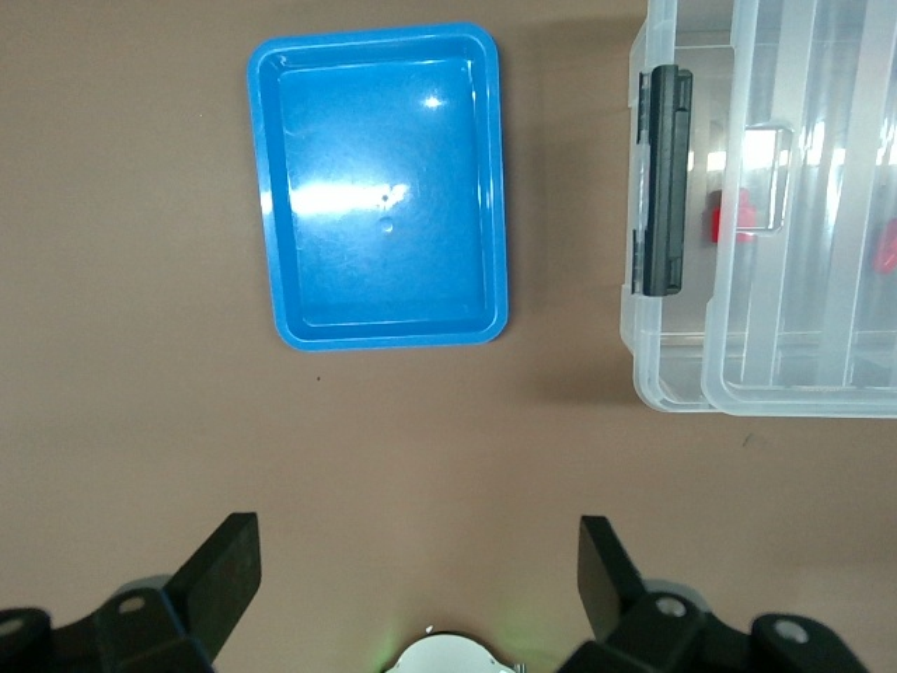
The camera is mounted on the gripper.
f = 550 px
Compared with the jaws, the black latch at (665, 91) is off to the right.
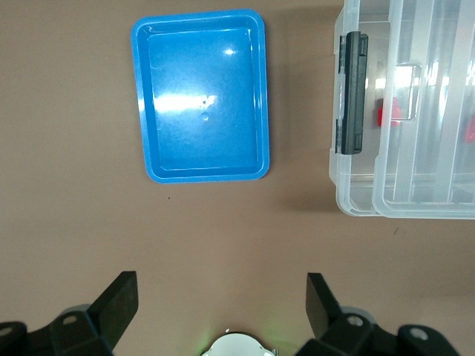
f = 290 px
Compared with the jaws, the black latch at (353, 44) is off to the right.
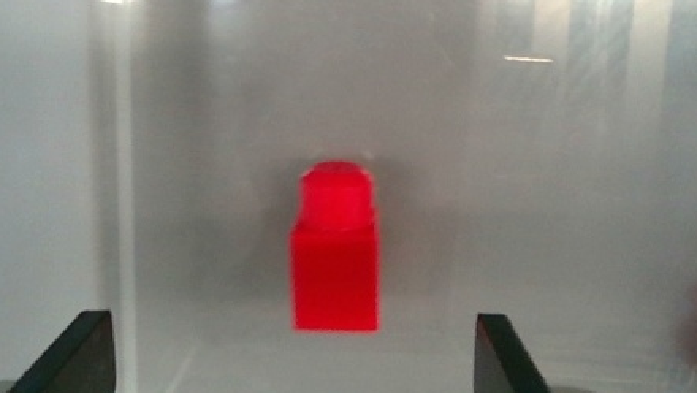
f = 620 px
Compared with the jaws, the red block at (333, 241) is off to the right.
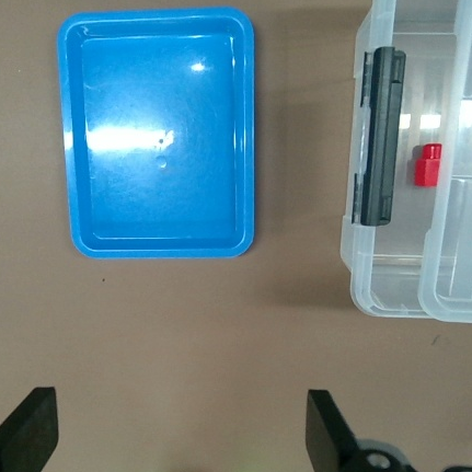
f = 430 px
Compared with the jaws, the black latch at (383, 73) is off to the right.
